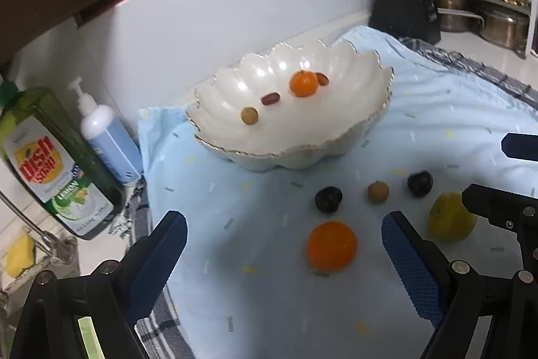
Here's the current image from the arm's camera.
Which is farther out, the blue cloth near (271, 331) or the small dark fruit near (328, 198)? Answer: The small dark fruit is deeper.
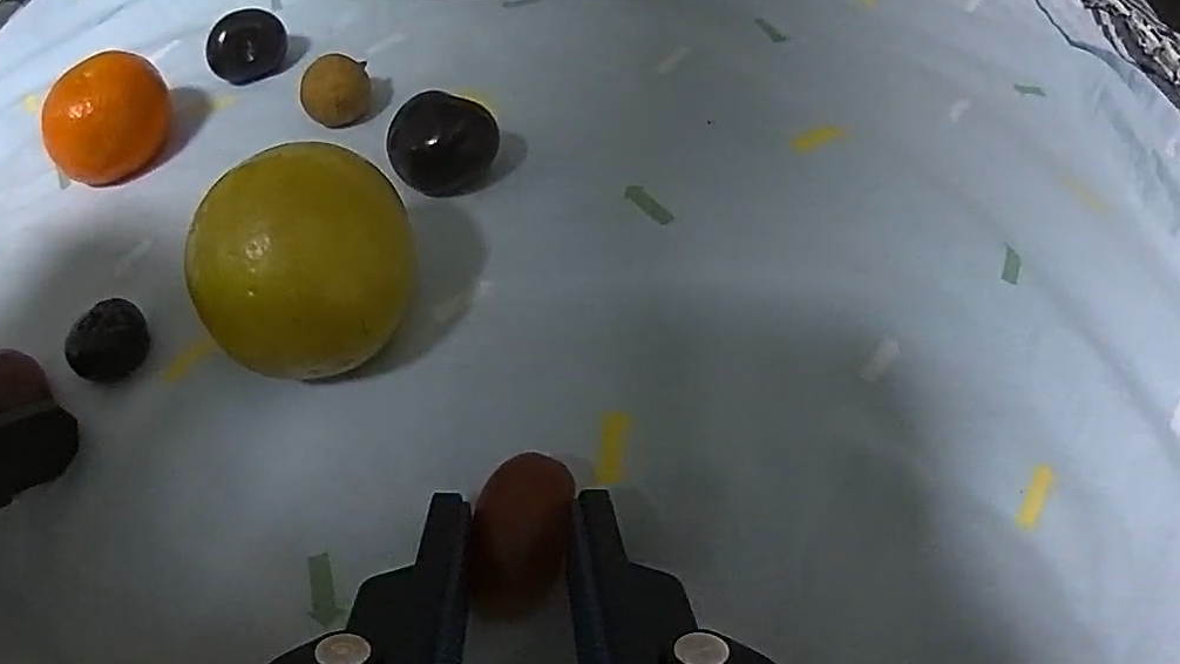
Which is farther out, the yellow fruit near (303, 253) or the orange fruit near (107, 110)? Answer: The orange fruit is deeper.
